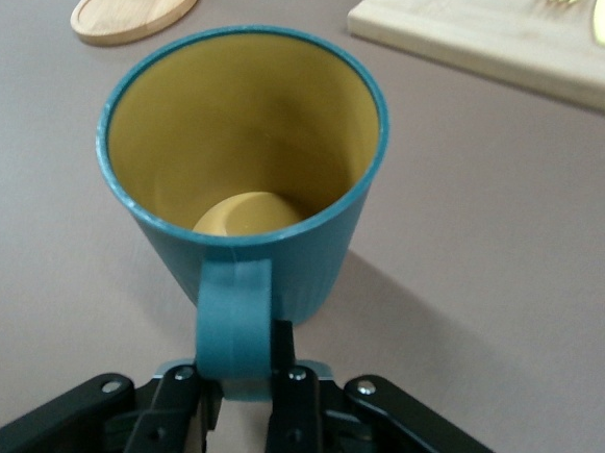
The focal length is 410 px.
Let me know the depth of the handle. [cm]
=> I'd estimate 9.4 centimeters.
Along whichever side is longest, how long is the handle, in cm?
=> About 2.9 centimeters, I think.
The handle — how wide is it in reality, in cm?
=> About 1.8 centimeters.
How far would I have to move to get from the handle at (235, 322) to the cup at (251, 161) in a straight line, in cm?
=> Roughly 9.5 centimeters in a straight line.
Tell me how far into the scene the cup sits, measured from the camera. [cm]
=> It's about 17.7 centimeters away.
